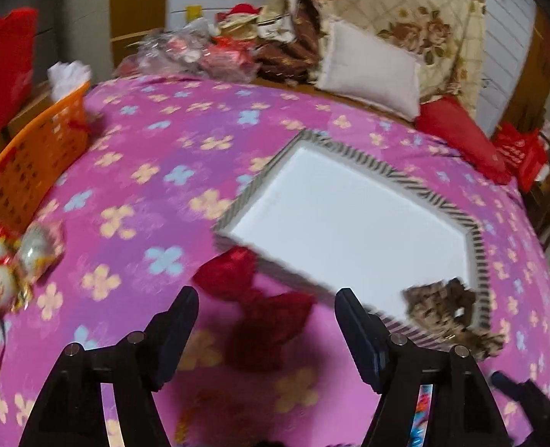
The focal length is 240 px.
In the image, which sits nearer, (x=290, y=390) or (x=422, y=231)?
(x=290, y=390)

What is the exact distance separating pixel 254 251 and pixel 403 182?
257mm

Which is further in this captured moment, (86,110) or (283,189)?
(86,110)

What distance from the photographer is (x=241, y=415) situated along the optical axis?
0.137 metres

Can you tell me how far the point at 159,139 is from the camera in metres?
0.337

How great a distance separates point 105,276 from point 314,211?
24.4cm

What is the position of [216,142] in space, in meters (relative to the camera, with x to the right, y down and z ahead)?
(-0.091, -0.128, 0.349)

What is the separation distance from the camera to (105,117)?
1.175 ft

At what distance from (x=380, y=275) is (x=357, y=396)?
131 millimetres

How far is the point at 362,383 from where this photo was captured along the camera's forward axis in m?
0.164

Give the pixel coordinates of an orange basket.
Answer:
(34, 152)

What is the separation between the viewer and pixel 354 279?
23.0 cm

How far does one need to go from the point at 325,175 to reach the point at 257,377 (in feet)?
0.878

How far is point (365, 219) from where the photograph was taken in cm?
28.6

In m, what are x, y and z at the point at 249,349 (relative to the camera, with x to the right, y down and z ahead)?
(-0.020, 0.103, 0.175)

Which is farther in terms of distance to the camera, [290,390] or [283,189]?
[283,189]

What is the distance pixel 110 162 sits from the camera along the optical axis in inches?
11.47

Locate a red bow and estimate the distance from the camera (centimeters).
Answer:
(253, 301), 18.0 centimeters

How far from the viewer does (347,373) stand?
6.69 inches
